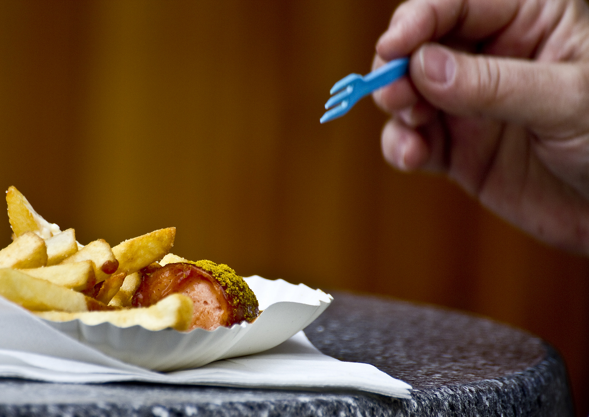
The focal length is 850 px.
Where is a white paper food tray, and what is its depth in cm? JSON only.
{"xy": [210, 343], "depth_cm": 26.8}
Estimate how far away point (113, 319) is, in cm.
25.9
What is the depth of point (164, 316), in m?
0.257
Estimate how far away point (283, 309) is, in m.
0.279
